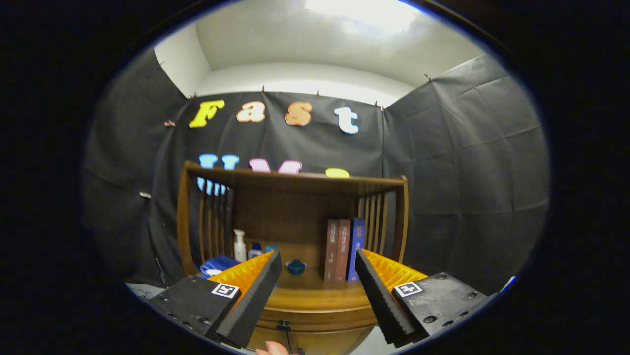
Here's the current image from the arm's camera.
deeper of point (389, 224) and the bench at pixel (315, 295)	point (389, 224)
Euclidean distance the bench at pixel (315, 295) to point (201, 202) (cm)	45.6
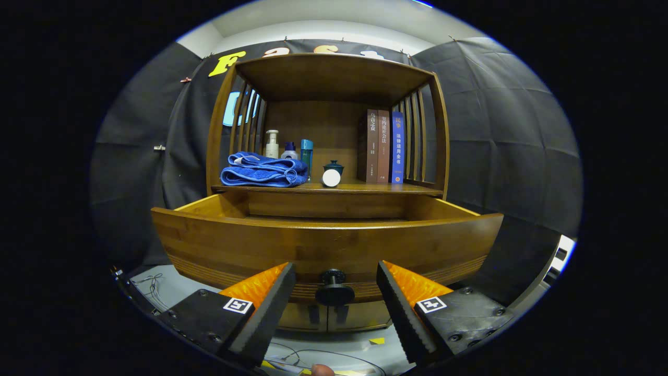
deeper of the dark round knob at pixel (333, 288) and the folded blue towel at pixel (263, 171)	folded blue towel
Euclidean distance the dark round knob at pixel (333, 288) to the drawer at pixel (328, 245) (cm)	4.9
